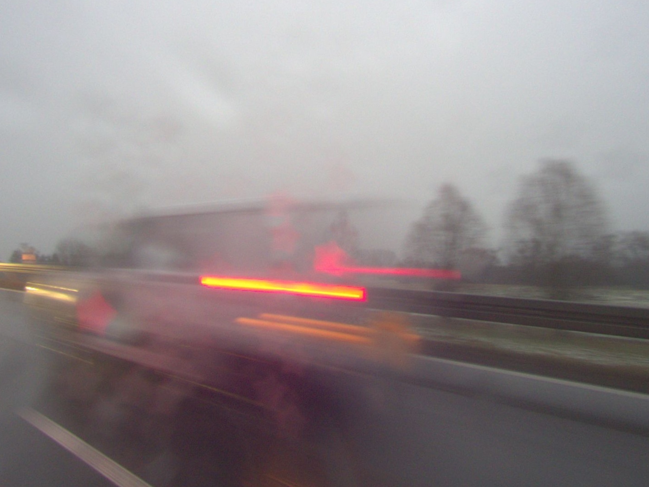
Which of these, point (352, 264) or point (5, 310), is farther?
point (5, 310)

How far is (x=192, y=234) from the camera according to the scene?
390cm

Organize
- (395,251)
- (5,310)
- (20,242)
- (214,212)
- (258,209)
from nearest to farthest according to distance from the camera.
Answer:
(395,251) < (258,209) < (214,212) < (5,310) < (20,242)

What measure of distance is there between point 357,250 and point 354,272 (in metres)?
0.13

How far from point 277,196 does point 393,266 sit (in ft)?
3.63

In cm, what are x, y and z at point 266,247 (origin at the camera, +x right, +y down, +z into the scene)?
(-42, 3, 328)

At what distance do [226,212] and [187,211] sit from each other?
552mm

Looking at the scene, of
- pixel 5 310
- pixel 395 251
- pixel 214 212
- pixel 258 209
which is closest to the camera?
pixel 395 251

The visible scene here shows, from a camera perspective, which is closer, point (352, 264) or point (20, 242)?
point (352, 264)

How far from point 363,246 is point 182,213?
80.7 inches

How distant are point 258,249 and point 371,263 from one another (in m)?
1.01

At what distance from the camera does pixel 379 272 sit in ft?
9.01

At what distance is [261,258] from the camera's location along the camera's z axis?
3.37 meters

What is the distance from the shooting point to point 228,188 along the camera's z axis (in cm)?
375

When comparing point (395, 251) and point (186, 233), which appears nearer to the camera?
point (395, 251)

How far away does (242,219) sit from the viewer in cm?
363

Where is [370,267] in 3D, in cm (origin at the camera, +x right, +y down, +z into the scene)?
(28, 14, 280)

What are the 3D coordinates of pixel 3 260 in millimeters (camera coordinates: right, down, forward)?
(-9943, 515, 13925)

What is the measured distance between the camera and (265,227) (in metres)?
3.42

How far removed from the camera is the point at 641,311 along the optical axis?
4553mm

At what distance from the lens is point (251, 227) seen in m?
3.54

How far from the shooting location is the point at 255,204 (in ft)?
11.5

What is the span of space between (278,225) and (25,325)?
14.2 meters
